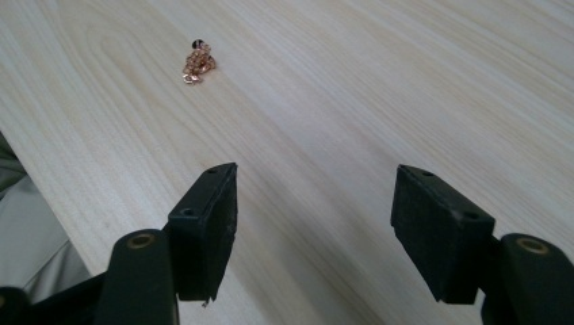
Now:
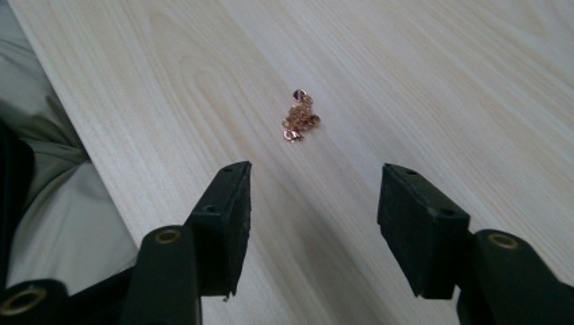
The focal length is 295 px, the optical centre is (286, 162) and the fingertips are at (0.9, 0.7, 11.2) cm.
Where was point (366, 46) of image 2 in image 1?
out of view
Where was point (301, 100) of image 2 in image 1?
[199, 48]
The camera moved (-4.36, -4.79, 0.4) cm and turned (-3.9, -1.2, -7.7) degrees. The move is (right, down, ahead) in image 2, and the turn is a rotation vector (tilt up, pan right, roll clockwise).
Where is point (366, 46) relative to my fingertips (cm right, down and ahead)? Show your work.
Same point in image 1: out of view, so can't triangulate
Estimated depth ~ 16.4 cm
Right of the camera = (x - centre x) * depth / focal length = (366 - 286) * 16.4 / 295 = 4.4 cm
Down from the camera = (y - centre y) * depth / focal length = (46 - 162) * 16.4 / 295 = -6.4 cm
Offset = (right, down, depth) - fingertips = (4.4, -6.4, 16.4) - (0.9, 0.7, 11.2) = (3.5, -7.1, 5.2) cm
Between the fingers? no
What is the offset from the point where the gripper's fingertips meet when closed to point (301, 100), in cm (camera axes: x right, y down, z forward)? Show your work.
Same point in image 1: (199, 48)
Lens distortion: small
Corrected for the turn = (199, 48) rotated by (3.9, 1.2, 7.7) degrees = (221, 14)
Disparity in y = 14 - 100 = -86 px
Pixels from centre = 14 - 162 = -148 px
Depth = (focal length * move down - pixels from centre * move ahead) / disparity = (295 * (-4.79) - (-148) * 0.4) / (-86) = (-1413.05 - (-59.2)) / (-86) = -1353.85 / (-86) = 15.7 cm
Right of the camera = (x - centre x) * depth / focal length = (301 - 286) * 15.7 / 295 = 0.8 cm
Down from the camera = (y - centre y) * depth / focal length = (100 - 162) * 15.7 / 295 = -3.3 cm
Offset = (right, down, depth) - fingertips = (0.8, -3.3, 15.7) - (0.9, 0.7, 11.2) = (-0.1, -4.0, 4.5) cm
Between the fingers? no
